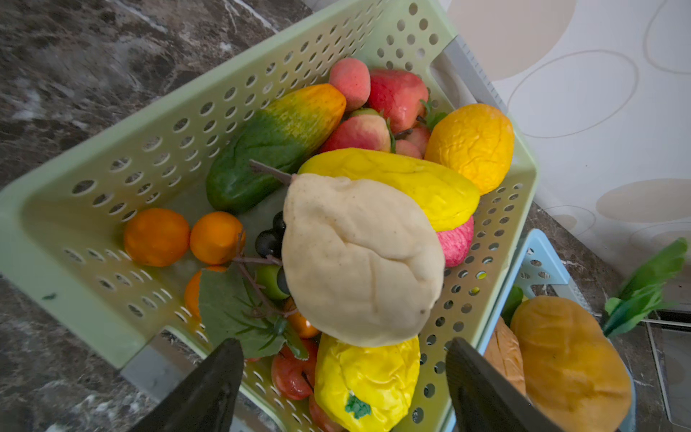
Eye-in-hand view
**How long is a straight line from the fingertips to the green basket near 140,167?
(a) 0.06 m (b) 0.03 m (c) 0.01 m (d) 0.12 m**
d

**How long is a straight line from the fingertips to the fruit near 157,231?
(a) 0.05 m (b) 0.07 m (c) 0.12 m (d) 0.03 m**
c

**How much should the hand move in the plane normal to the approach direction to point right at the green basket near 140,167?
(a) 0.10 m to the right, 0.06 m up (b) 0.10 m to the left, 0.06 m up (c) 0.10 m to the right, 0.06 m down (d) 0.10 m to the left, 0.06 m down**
b

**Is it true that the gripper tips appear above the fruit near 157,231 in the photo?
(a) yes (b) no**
b

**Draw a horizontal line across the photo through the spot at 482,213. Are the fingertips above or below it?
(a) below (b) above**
a

